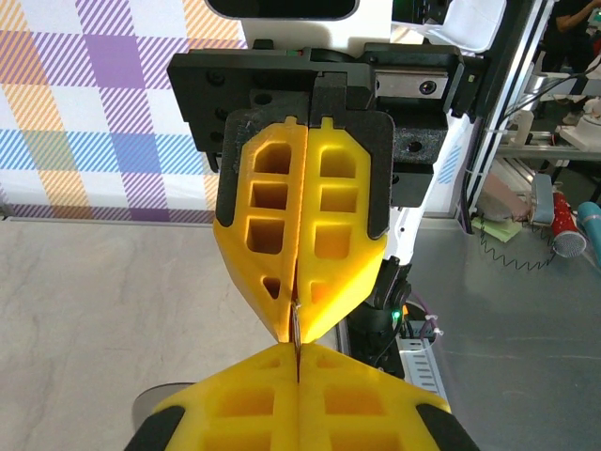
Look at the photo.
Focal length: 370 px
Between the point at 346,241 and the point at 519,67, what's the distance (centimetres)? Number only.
69.2
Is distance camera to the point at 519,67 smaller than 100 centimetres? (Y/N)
Y
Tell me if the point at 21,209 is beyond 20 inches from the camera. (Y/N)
Y
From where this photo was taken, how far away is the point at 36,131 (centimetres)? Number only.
72.4
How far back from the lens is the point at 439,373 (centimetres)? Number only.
51.0
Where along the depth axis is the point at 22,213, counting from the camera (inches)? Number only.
33.1
